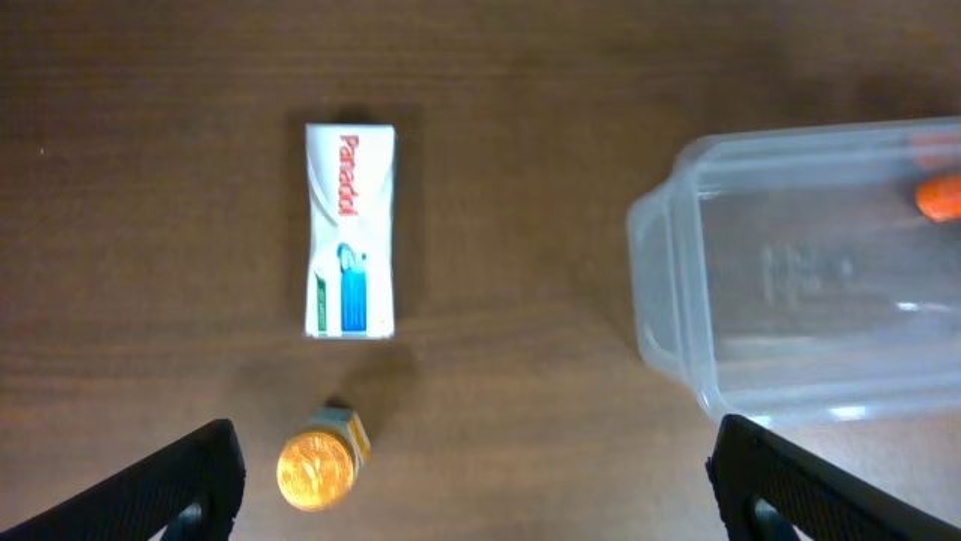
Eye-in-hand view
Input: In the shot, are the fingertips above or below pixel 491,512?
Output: In the shot, the fingertips are above pixel 491,512.
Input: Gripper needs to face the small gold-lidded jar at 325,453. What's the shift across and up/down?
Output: Aiming the tool tip at the small gold-lidded jar at 325,453 without moving forward requires 80mm left and 120mm down.
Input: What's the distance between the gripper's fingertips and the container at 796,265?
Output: The straight-line distance between the gripper tips and the container at 796,265 is 316mm.
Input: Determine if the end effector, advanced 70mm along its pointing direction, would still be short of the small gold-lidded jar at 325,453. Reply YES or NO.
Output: YES
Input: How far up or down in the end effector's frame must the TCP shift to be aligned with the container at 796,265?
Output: The up/down move of the end effector in its own frame that lines it up with the container at 796,265 is 67mm down.
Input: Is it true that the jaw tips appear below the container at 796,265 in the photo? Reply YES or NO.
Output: YES.
